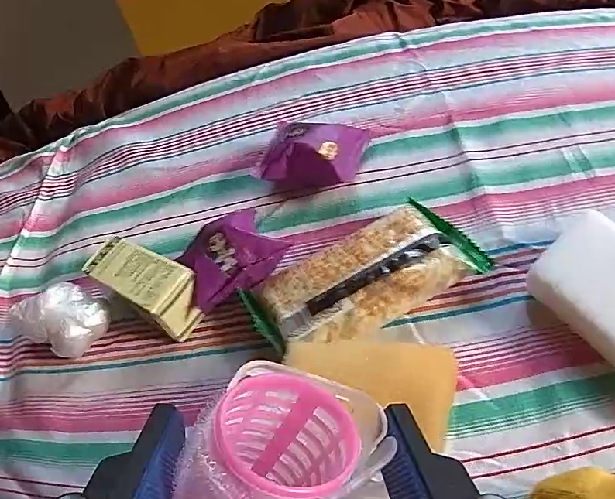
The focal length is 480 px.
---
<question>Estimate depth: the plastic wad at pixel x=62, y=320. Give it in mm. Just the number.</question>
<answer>241</answer>
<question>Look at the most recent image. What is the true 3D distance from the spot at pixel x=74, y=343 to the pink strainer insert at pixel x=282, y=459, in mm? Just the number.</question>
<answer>181</answer>
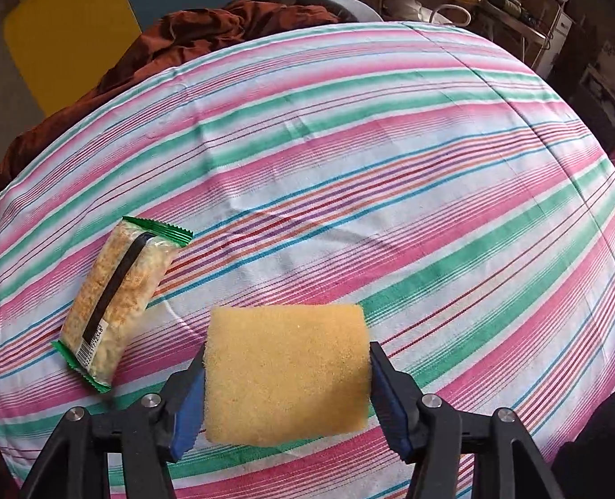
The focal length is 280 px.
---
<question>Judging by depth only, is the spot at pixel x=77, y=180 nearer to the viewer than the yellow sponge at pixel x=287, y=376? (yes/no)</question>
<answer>No</answer>
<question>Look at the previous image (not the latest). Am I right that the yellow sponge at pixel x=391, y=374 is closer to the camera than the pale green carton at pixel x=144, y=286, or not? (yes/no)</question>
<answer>Yes</answer>
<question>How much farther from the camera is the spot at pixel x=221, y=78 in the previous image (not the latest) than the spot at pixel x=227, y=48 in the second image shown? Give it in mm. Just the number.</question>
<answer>160</answer>
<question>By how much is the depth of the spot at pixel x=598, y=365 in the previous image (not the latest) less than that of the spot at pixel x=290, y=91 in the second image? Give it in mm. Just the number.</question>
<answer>37</answer>
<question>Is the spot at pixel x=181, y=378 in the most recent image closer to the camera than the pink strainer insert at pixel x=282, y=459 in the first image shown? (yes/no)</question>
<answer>Yes</answer>
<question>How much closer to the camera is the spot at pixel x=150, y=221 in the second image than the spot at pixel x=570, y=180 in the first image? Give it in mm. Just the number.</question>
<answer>97</answer>
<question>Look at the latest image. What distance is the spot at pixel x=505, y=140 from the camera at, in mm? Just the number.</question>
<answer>196</answer>
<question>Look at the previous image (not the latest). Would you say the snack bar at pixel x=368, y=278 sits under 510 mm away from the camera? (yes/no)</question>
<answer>Yes</answer>
